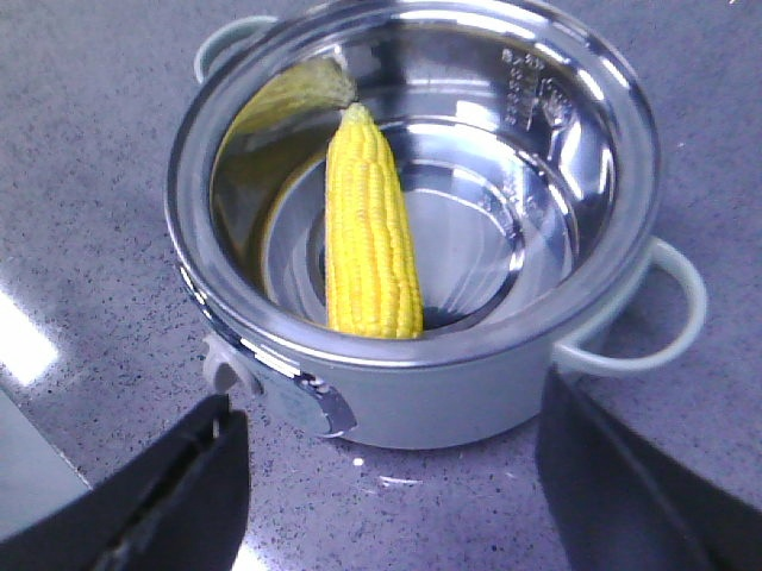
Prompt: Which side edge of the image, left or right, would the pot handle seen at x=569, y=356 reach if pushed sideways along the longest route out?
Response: Left

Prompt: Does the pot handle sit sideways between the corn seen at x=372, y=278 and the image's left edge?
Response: No

